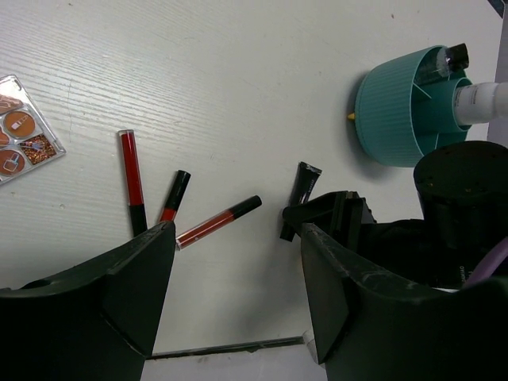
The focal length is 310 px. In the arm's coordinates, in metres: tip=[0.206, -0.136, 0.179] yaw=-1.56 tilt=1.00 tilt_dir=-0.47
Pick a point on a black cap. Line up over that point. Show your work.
Black cap: at (457, 55)
Spot straight below the gripper: (141, 207)
Offset right in the picture ≈ 0.332 m
Offset up in the picture ≈ 0.171 m
Picture right, in the arm's axes = (cos(yaw), sin(yaw)) = (cos(-1.56), sin(-1.56)) = (0.011, -1.000)
Picture up, in the arm's axes = (-sin(yaw), cos(yaw)) = (1.000, 0.011)
Move = offset right × picture right + offset up × picture up = 0.332 × (0.011, -1.000) + 0.171 × (1.000, 0.011) = (0.175, -0.330) m
Target = tip + move = (0.206, -0.136) + (0.175, -0.330) = (0.381, -0.466) m
Length of the move = √(0.175² + (-0.330)²) = 0.374 m
Lined up to begin with (within 0.02 m)? 0.374 ≥ 0.02, so no
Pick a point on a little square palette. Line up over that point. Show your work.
Little square palette: at (28, 143)
Spot straight below the gripper: (141, 207)
Offset right in the picture ≈ -0.082 m
Offset up in the picture ≈ 0.053 m
Picture right, in the arm's axes = (cos(yaw), sin(yaw)) = (cos(-1.56), sin(-1.56)) = (0.011, -1.000)
Picture up, in the arm's axes = (-sin(yaw), cos(yaw)) = (1.000, 0.011)
Move = offset right × picture right + offset up × picture up = -0.082 × (0.011, -1.000) + 0.053 × (1.000, 0.011) = (0.052, 0.083) m
Target = tip + move = (0.206, -0.136) + (0.052, 0.083) = (0.258, -0.053) m
Length of the move = √(0.052² + 0.083²) = 0.098 m
Lined up to begin with (within 0.02 m)? 0.098 ≥ 0.02, so no
